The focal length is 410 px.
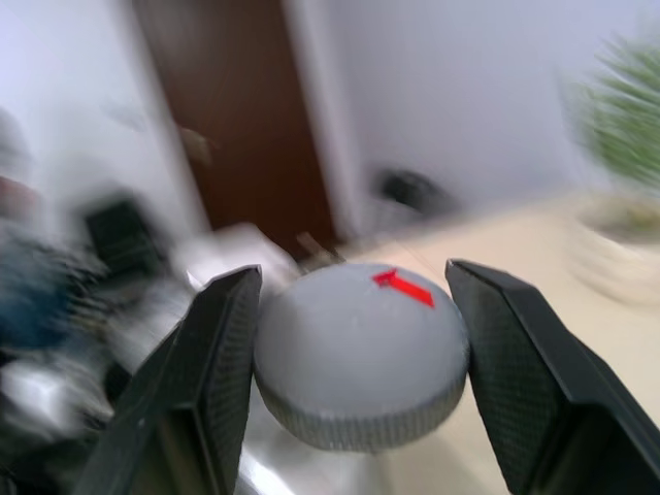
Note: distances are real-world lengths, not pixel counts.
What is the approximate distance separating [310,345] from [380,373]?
0.051 ft

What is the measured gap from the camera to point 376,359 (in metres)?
0.078

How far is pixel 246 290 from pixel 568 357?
58mm

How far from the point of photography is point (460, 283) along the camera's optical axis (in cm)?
9.3

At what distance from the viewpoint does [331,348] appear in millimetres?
82

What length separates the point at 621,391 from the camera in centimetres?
6.1

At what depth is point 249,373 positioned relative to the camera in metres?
0.082

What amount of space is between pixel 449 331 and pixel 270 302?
0.136ft

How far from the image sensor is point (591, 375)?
0.195 ft

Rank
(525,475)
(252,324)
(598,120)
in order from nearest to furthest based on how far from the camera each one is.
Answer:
(525,475) → (252,324) → (598,120)

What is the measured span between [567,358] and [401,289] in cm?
3.8

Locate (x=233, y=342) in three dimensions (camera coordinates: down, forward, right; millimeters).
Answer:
(17, 71, -16)

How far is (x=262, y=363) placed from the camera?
83 mm

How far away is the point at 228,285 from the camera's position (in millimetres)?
80

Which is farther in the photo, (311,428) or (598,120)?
(598,120)

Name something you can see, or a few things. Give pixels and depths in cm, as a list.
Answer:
- grey lid (358, 356): 8.0 cm

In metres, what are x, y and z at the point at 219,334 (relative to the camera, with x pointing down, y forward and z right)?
(0.014, 0.066, -0.018)

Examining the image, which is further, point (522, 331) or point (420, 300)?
point (420, 300)
